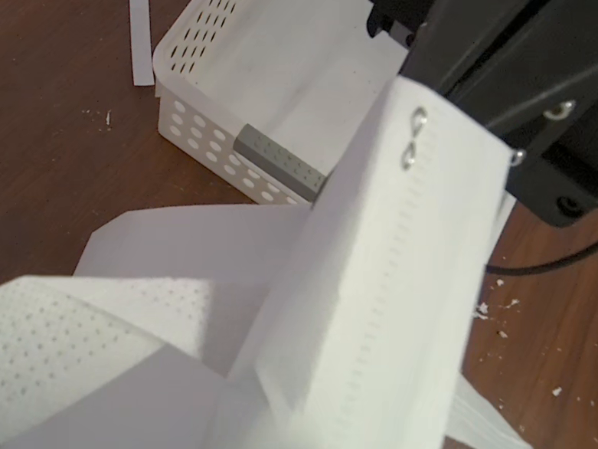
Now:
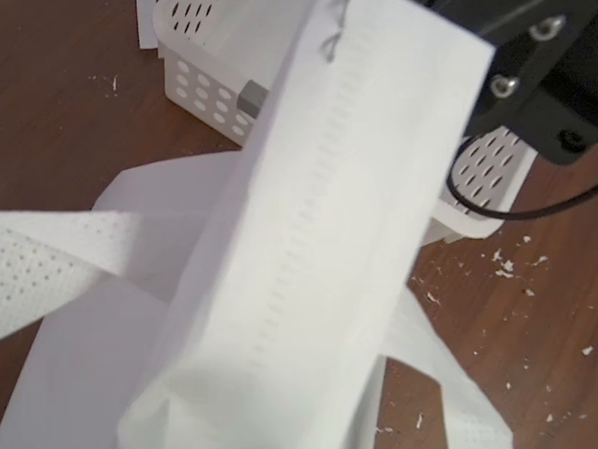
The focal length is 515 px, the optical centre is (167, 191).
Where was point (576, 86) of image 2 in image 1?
[575, 157]
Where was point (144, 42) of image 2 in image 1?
[138, 79]
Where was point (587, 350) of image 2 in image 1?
[557, 391]
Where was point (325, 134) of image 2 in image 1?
moved
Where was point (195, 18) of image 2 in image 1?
[190, 59]
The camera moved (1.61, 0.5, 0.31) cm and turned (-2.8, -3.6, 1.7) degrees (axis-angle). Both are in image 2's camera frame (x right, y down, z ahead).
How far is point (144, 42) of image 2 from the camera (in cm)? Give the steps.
In image 1: (138, 79)
Lens distortion: small, but non-square pixels can throw off triangulation
Depth: about 37.0 cm
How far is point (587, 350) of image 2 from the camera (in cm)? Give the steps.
In image 1: (557, 391)
Lens distortion: small, but non-square pixels can throw off triangulation
Depth: about 32.8 cm
